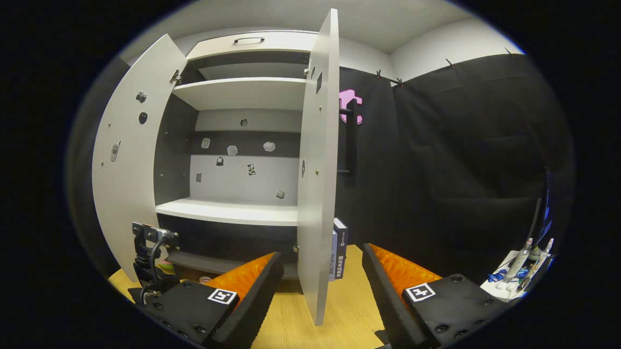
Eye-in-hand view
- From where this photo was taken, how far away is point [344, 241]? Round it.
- 23in
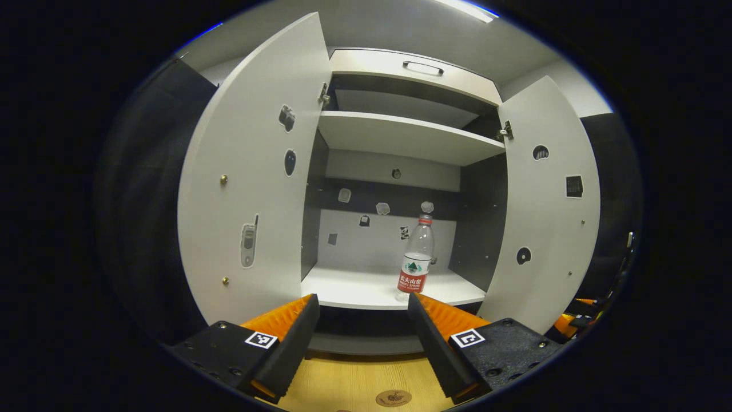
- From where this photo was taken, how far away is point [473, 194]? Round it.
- 22in
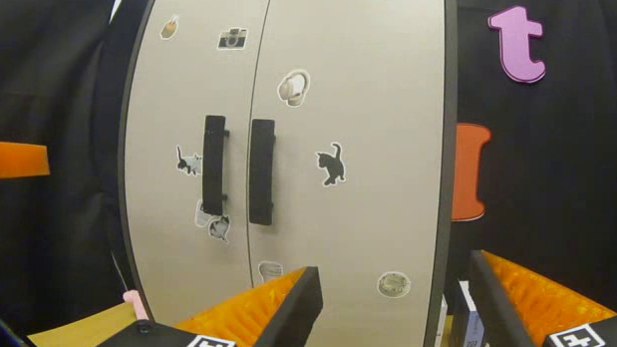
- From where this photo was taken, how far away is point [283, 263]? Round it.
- 17in
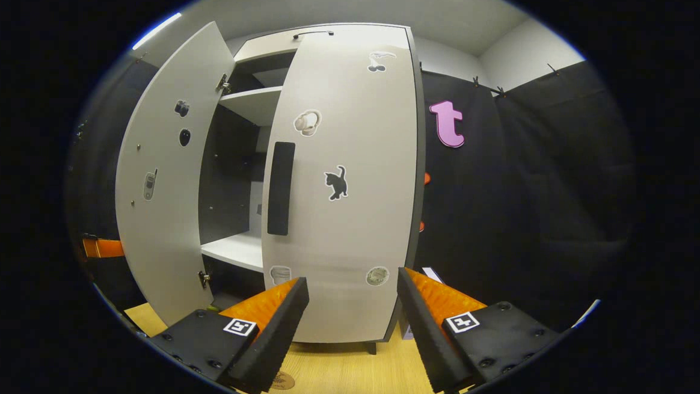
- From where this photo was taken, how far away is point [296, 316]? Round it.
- 4in
